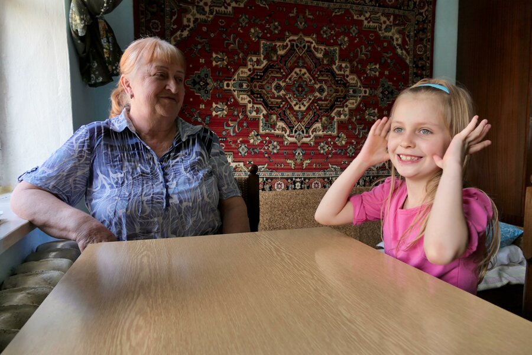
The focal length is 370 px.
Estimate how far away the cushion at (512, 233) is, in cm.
249.2
